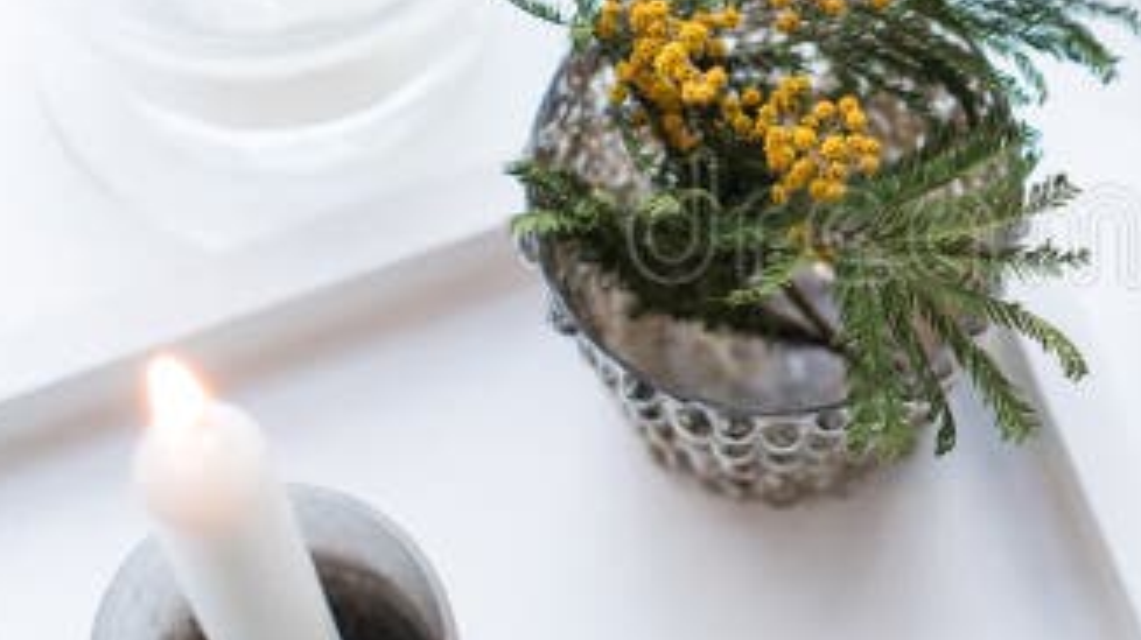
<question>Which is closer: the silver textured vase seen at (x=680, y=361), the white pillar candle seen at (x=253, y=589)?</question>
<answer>It looks like the white pillar candle is nearer.</answer>
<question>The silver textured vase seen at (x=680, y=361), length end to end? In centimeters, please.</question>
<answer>I'd guess 9.6 centimeters.</answer>
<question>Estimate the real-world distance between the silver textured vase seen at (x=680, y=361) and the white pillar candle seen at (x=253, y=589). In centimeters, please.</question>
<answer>Straight line: 13.1 centimeters.</answer>
